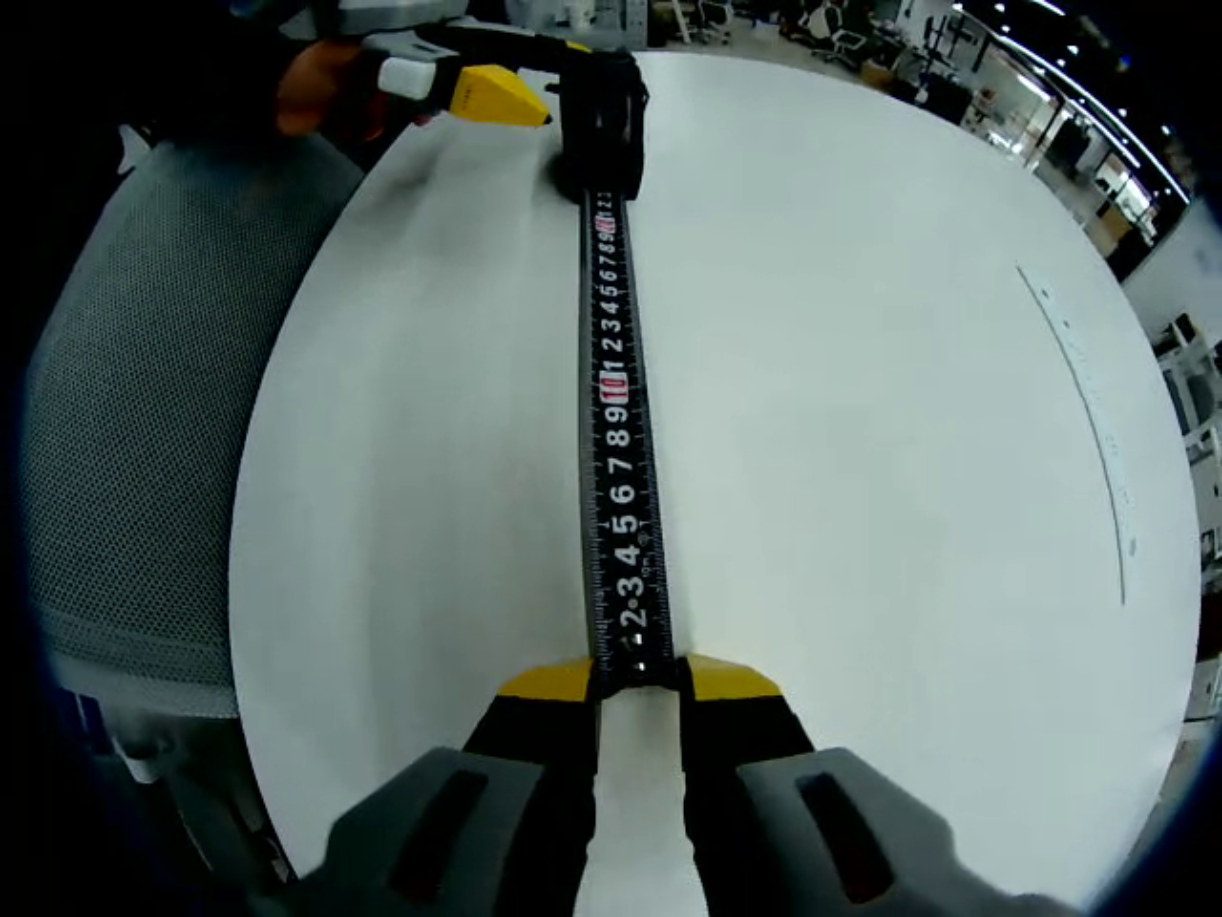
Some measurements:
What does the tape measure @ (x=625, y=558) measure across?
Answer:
about 2.4 centimeters
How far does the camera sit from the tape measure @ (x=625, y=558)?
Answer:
about 12.1 centimeters
